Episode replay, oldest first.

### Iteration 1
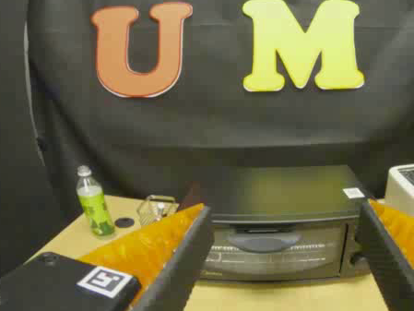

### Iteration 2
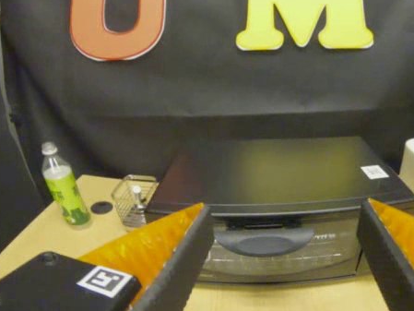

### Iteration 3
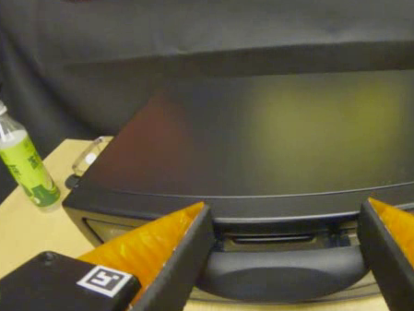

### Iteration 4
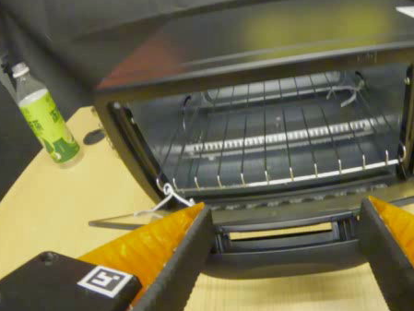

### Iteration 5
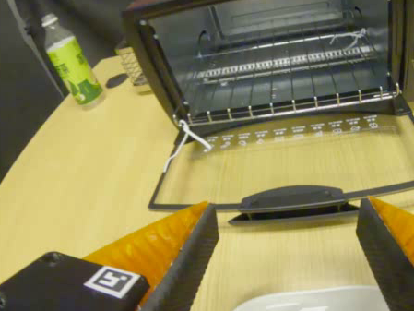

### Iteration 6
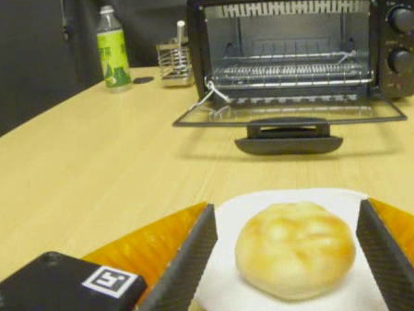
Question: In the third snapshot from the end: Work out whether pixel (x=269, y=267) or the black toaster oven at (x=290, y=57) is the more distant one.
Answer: black toaster oven at (x=290, y=57)

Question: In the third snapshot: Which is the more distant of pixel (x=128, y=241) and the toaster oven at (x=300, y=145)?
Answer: toaster oven at (x=300, y=145)

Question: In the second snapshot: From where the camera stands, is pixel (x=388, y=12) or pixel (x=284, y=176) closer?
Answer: pixel (x=284, y=176)

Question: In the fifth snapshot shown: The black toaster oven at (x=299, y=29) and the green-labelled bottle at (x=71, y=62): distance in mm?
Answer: 406

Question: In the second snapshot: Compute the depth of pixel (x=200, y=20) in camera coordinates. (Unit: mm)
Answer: 645

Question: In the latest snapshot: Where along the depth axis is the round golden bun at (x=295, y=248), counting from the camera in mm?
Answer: 142

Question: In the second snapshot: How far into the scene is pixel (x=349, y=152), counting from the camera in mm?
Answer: 427

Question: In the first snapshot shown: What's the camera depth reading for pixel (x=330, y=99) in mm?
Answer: 760

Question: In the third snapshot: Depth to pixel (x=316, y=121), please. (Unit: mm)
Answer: 225

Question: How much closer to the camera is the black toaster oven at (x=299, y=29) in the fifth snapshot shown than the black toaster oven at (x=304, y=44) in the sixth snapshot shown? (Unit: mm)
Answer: 133

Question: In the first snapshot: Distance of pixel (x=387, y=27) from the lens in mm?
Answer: 682

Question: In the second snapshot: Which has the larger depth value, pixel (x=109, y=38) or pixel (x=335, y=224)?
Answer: pixel (x=109, y=38)

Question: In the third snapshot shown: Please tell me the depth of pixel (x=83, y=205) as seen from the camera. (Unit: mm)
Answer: 187

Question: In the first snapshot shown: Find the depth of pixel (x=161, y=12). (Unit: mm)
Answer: 783

